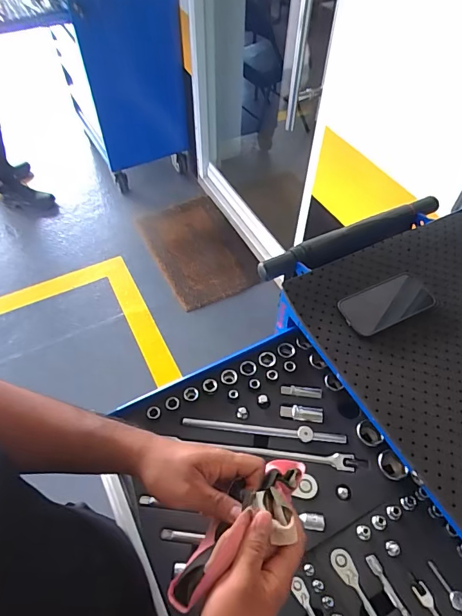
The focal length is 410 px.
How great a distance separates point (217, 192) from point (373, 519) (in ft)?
6.702

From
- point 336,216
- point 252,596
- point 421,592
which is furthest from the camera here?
point 336,216

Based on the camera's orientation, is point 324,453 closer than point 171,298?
Yes

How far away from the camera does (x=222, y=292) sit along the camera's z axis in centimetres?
198.3

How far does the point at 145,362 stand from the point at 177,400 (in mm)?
1269

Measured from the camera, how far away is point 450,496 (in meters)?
0.496

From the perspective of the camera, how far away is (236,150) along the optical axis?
8.683ft

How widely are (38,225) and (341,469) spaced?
2342mm

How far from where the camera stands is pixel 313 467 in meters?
0.600

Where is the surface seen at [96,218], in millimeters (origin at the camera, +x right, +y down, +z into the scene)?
(-774, -515, 2359)

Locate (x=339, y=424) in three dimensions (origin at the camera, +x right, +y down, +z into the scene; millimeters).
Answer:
(167, 179, 634)

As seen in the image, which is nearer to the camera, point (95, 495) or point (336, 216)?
point (95, 495)

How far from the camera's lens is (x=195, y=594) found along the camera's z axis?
0.360 meters

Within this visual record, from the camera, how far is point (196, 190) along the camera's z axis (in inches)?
102.76

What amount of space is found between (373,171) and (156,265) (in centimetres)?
114.4

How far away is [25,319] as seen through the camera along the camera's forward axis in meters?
1.971

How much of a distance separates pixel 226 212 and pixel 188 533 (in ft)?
6.313

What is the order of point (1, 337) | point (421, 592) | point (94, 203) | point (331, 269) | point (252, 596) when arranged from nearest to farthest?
point (252, 596), point (421, 592), point (331, 269), point (1, 337), point (94, 203)

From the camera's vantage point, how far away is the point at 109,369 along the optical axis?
6.128 ft

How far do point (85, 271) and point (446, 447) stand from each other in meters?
1.868

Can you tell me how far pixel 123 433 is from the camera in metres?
0.427

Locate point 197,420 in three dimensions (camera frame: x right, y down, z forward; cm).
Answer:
(-5.1, 17.4, 63.3)

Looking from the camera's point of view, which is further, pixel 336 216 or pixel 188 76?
pixel 188 76
